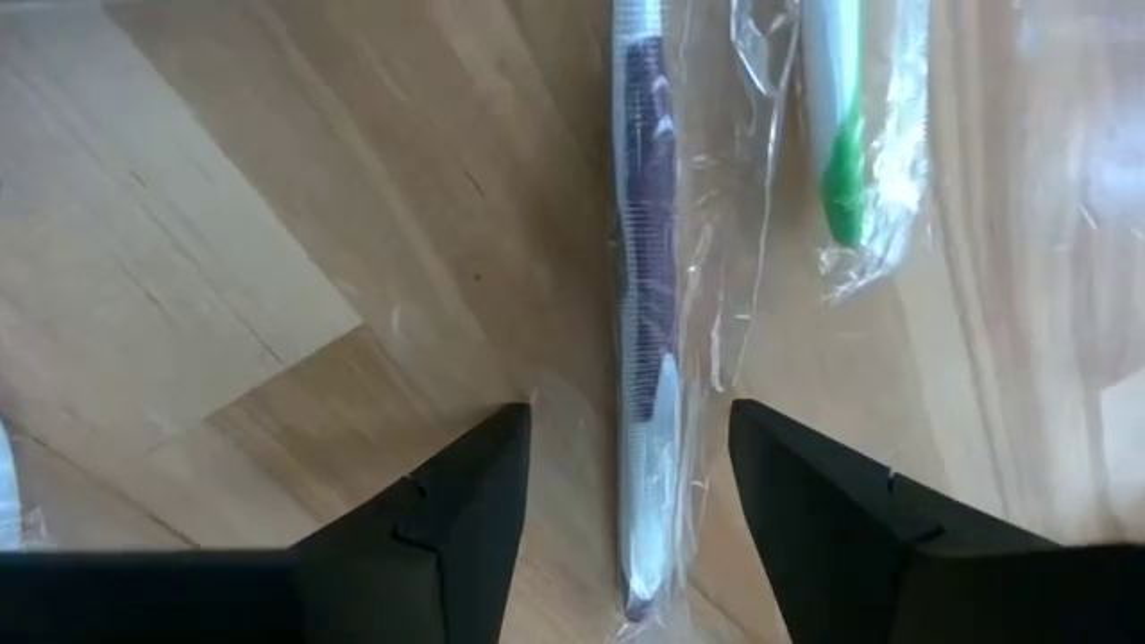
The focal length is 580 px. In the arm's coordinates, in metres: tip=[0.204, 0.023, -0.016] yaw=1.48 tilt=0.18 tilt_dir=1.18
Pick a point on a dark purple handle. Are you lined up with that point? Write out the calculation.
Dark purple handle: pixel (639, 306)
Spot straight below the gripper: (641, 420)
Offset right in the image ≈ -0.003 m
Offset up in the image ≈ 0.027 m
Image right, in the arm's axes = (cos(yaw), sin(yaw)) = (cos(1.48), sin(1.48)) = (0.091, 0.996)
Image up, in the arm's axes = (-sin(yaw), cos(yaw)) = (-0.996, 0.091)
Move = offset right × image right + offset up × image up = -0.003 × (0.091, 0.996) + 0.027 × (-0.996, 0.091) = (-0.027, -0.001) m
Goal = tip + move = (0.204, 0.023) + (-0.027, -0.001) = (0.177, 0.022) m
Length of the move = √((-0.027)² + (-0.001)²) = 0.027 m
Lined up (within 0.02 m)? 0.027 ≥ 0.02, so no
